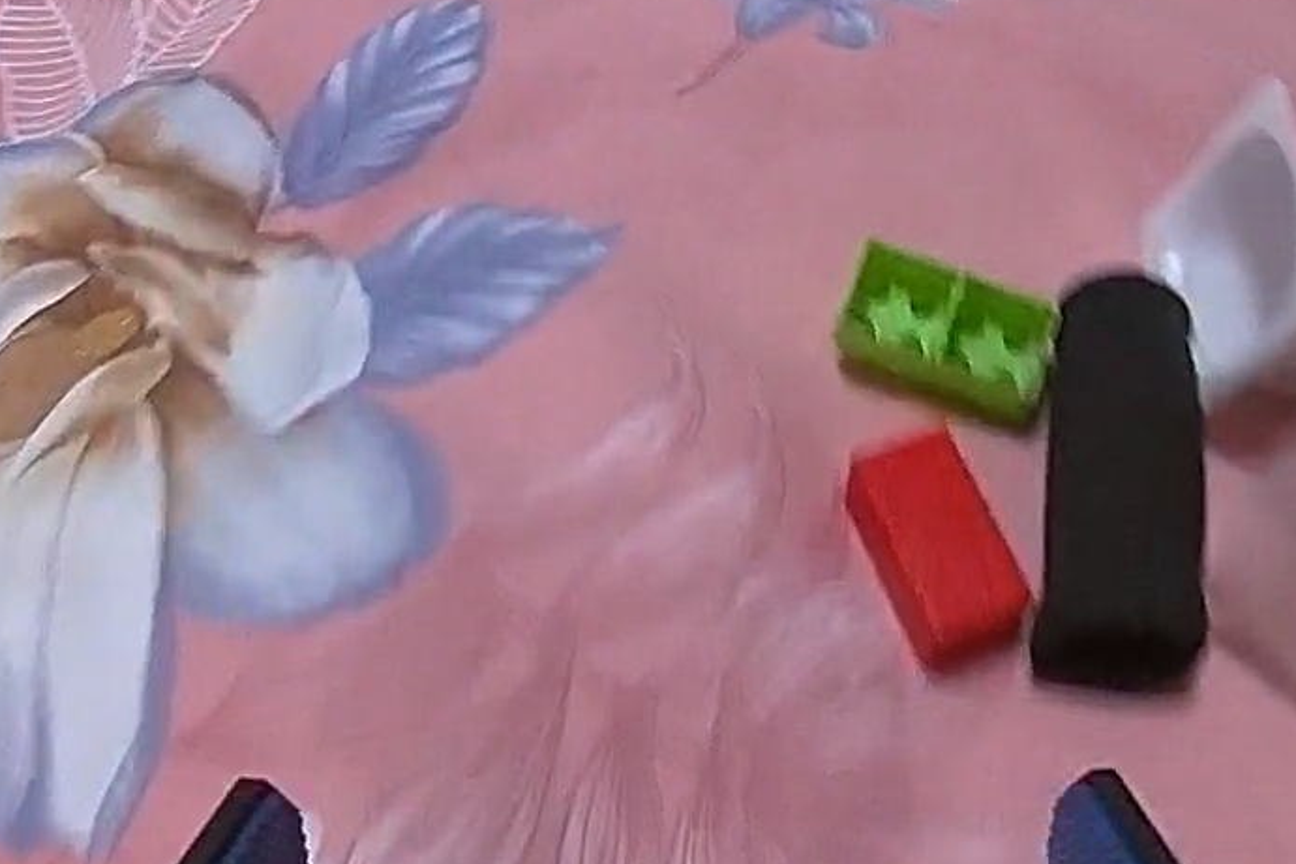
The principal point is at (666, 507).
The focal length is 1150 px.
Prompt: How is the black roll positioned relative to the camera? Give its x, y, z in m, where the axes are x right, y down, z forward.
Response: (0.080, -0.003, 0.201)

